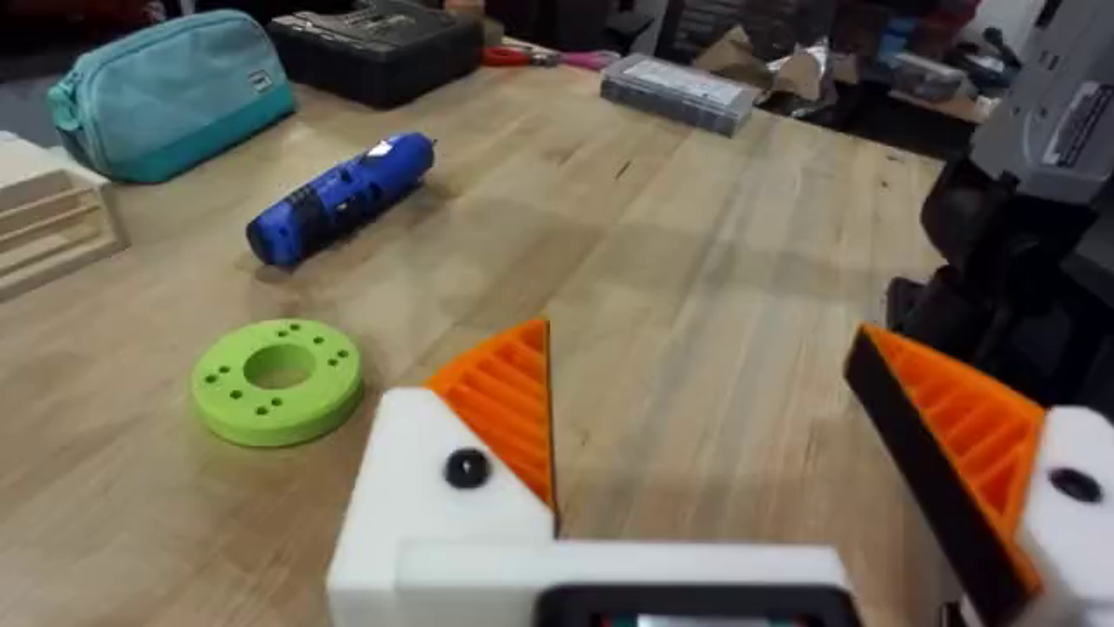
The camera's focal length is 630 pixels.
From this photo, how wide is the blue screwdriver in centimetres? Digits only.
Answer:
4.7
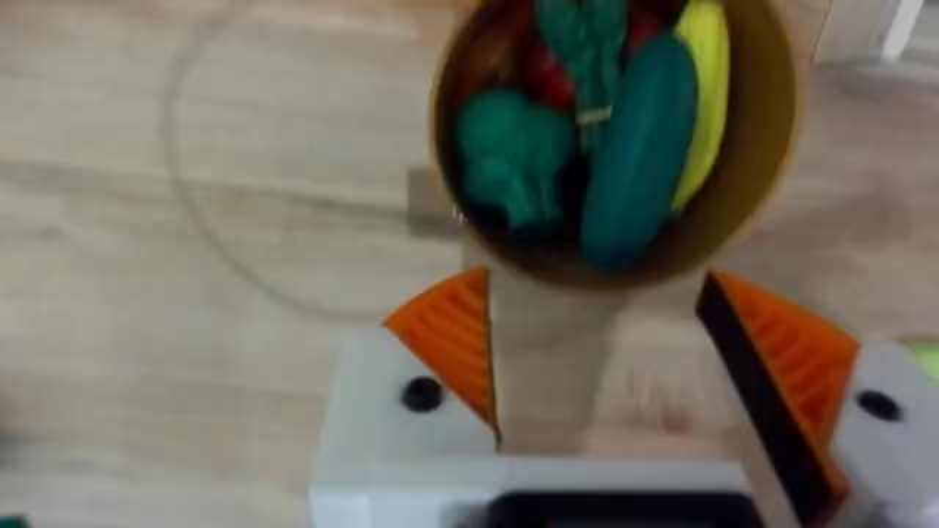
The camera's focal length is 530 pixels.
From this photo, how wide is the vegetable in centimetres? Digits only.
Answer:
3.0
